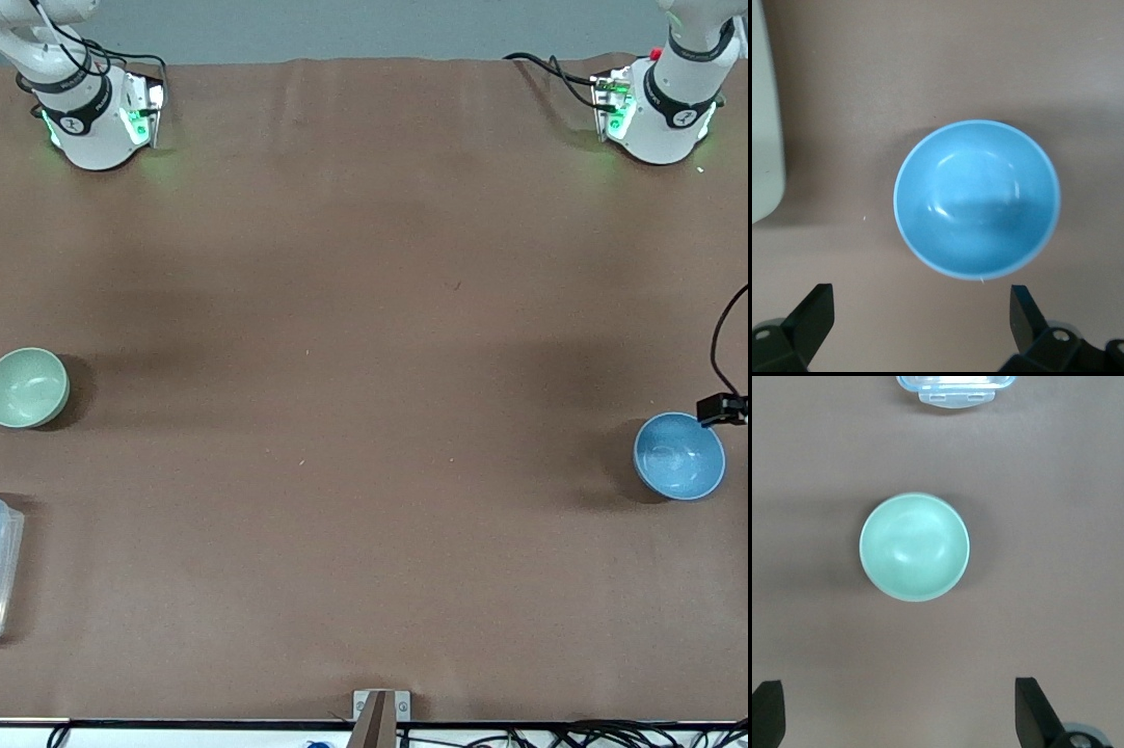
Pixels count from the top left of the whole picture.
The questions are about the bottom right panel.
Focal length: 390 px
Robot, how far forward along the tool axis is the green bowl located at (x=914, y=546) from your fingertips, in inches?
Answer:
About 14.1 in along the axis.
